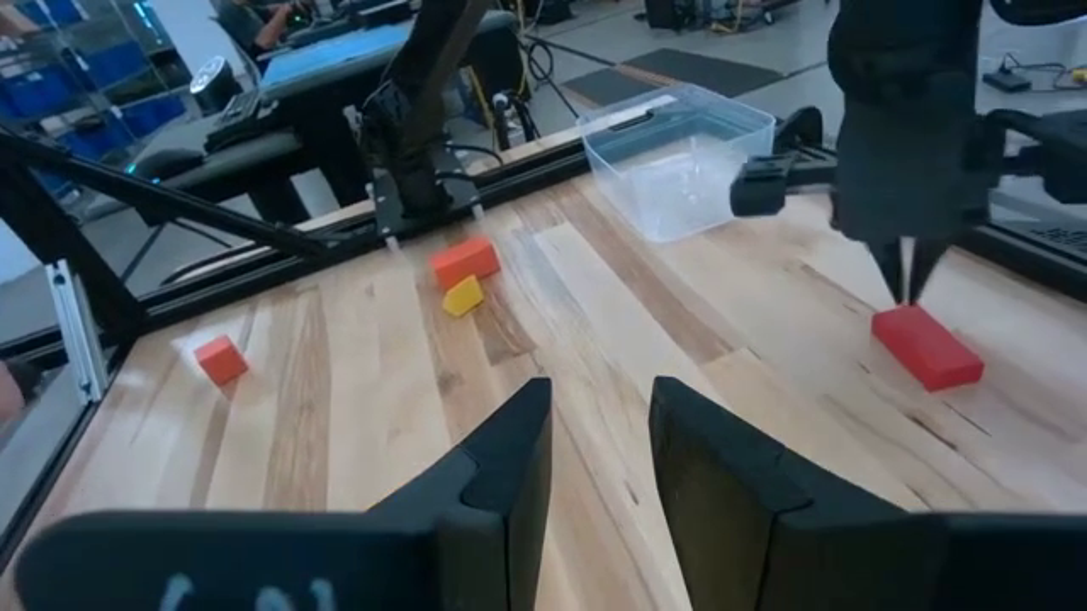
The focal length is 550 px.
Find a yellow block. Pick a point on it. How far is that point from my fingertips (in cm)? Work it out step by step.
Where the fingertips would meet: pixel (603, 402), depth: about 10.9 cm
Yellow block: pixel (462, 297), depth: about 49.4 cm
Ahead = object depth - fingertip depth = 49.4 - 10.9 = 38.5 cm
Right of the fingertips: about -8.9 cm
Down from the fingertips: about -2.9 cm
Distance = sqrt(ahead^2 + right^2 + down^2) = sqrt(38.5^2 + (-8.9)^2 + (-2.9)^2) = 39.6 cm
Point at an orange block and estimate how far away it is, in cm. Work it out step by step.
Pixel: (469, 260)
Opposite edges: (436, 273), (494, 251)
Apparent size = sqrt((494 - 436)^2 + (273 - 251)^2) = 62 px
True size: about 6.0 cm
Distance = focal length * true size / apparent size = 550 * 6.0 / 62 = 53.2 cm
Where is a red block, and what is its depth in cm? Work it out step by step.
Pixel: (945, 365)
Opposite edges: (891, 311), (964, 384)
Apparent size = sqrt((964 - 891)^2 + (384 - 311)^2) = 103 px
True size: about 6.0 cm
Distance = focal length * true size / apparent size = 550 * 6.0 / 103 = 32.0 cm
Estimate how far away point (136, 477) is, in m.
0.422
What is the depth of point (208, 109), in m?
1.464
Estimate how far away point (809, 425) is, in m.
0.319
